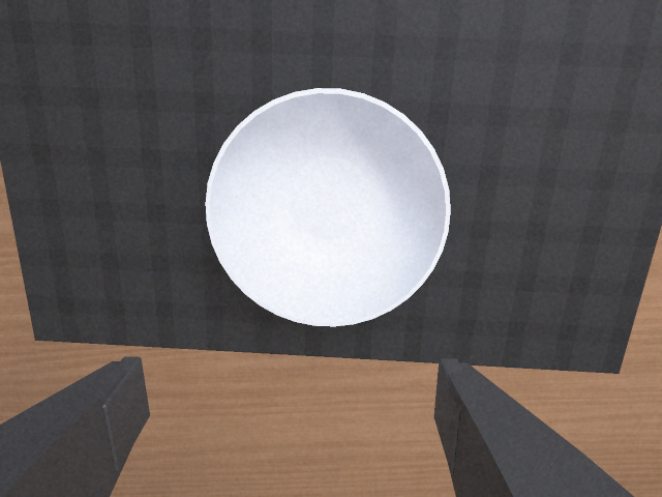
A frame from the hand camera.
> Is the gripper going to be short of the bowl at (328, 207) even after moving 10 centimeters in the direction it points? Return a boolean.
true
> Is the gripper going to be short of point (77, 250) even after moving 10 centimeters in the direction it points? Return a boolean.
true
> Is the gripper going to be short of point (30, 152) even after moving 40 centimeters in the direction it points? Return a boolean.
false
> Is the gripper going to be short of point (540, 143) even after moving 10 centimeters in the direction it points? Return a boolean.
true
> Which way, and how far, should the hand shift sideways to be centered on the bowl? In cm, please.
right: 0.7
